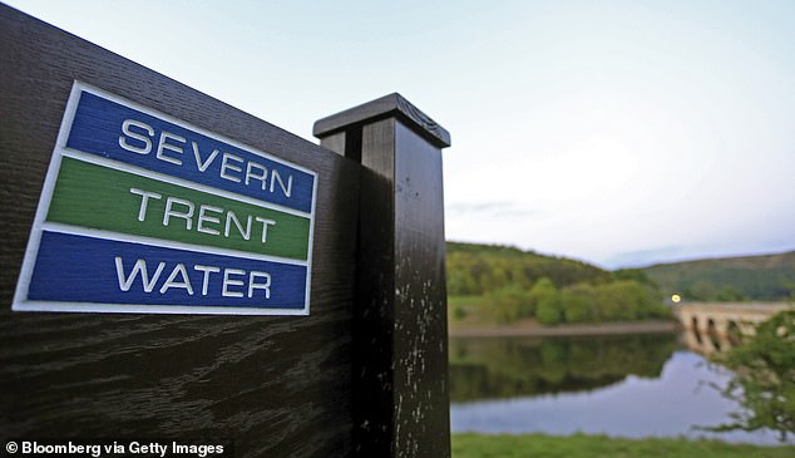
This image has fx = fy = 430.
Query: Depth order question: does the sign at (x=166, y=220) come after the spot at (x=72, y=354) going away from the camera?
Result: yep
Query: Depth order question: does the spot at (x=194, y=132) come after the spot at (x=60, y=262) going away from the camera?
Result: yep
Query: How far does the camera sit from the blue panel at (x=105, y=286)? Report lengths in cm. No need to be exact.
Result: 49 centimeters from the camera.
